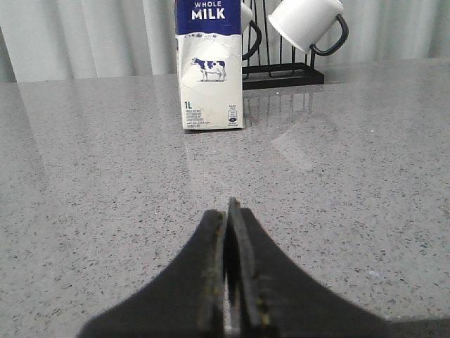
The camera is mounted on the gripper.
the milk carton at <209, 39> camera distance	378 millimeters
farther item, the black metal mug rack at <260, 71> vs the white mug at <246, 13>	The black metal mug rack
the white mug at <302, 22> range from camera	532 millimeters
